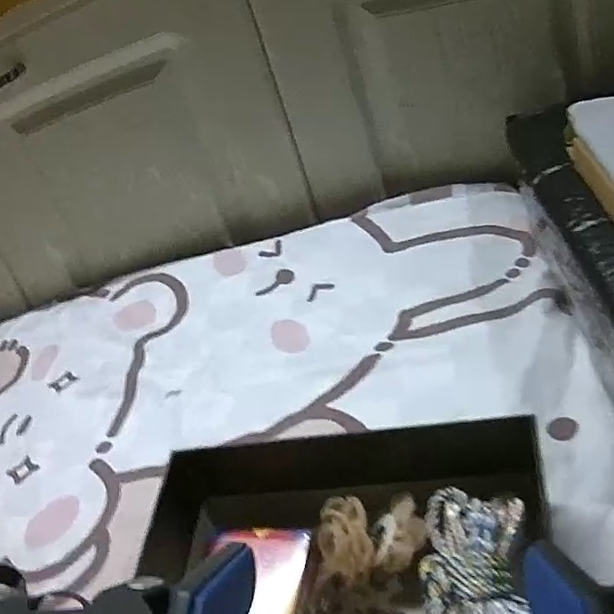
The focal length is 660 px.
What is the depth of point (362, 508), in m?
0.33
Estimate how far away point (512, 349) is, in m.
0.45
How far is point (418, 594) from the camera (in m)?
0.31
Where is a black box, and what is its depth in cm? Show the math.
Pixel: (260, 482)
Edges: (152, 518), (542, 476)
Size in the image = √((542 − 152)² + (518 − 476)²) = 392 px
Real size ≈ 20.8 cm
Depth = focal length × real size / size in the image = 660 × 20.8 / 392 = 35.0 cm
